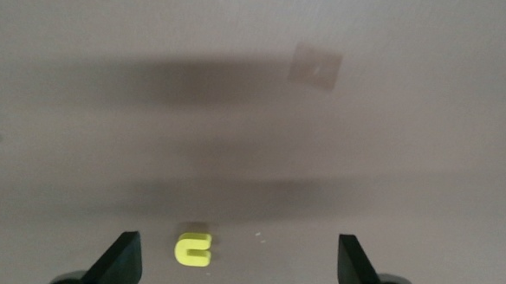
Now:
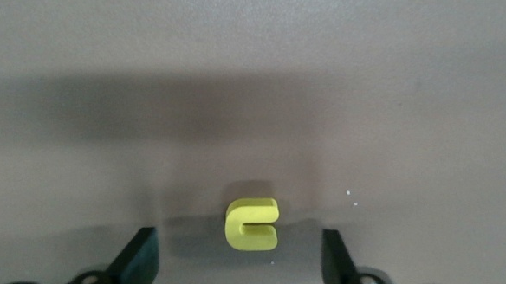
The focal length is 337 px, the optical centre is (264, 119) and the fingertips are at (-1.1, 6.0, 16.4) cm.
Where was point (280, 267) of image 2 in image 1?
[213, 277]
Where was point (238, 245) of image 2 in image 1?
[183, 261]
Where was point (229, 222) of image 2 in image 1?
[178, 246]
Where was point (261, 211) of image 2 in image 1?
[198, 242]
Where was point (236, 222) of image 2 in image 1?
[183, 248]
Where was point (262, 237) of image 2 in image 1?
[199, 258]
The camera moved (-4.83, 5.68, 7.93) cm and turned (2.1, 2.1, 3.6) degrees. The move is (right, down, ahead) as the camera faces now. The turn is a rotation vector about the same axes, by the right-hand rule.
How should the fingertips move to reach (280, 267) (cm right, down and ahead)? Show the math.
Match in image 1: (213, 277)
Lens distortion: small
Without the rotation = (213, 277) rotated by (-2.1, -2.1, -3.6) degrees = (210, 297)
Shift in x = 210 - 280 = -70 px
Pixels from centre = 210 - 264 = -54 px
Depth = (focal length * move right - pixels from centre * move ahead) / shift = (337 * (-4.83) - (-54) * 7.93) / (-70) = (-1627.71 - (-428.22)) / (-70) = -1199.49 / (-70) = 17.1 cm
Right of the camera = (x - centre x) * depth / focal length = (280 - 264) * 17.1 / 337 = 0.8 cm
Down from the camera = (y - centre y) * depth / focal length = (267 - 119) * 17.1 / 337 = 7.5 cm
From the fingertips = (right, down, depth) - fingertips = (0.8, 7.5, 17.1) - (-1.1, 6.0, 16.4) = (1.9, 1.5, 0.7) cm
Is that point where the fingertips would close? maybe
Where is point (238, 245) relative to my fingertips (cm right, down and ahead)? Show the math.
Match in image 1: (183, 261)
Lens distortion: small
Without the rotation = (183, 261) rotated by (-2.1, -2.1, -3.6) degrees = (178, 283)
Shift in x = 178 - 238 = -60 px
Pixels from centre = 178 - 264 = -86 px
Depth = (focal length * move right - pixels from centre * move ahead) / shift = (337 * (-4.83) - (-86) * 7.93) / (-60) = (-1627.71 - (-681.98)) / (-60) = -945.73 / (-60) = 15.8 cm
Right of the camera = (x - centre x) * depth / focal length = (238 - 264) * 15.8 / 337 = -1.2 cm
Down from the camera = (y - centre y) * depth / focal length = (245 - 119) * 15.8 / 337 = 5.9 cm
From the fingertips = (right, down, depth) - fingertips = (-1.2, 5.9, 15.8) - (-1.1, 6.0, 16.4) = (-0.1, -0.1, -0.6) cm
Is that point where the fingertips would close? yes
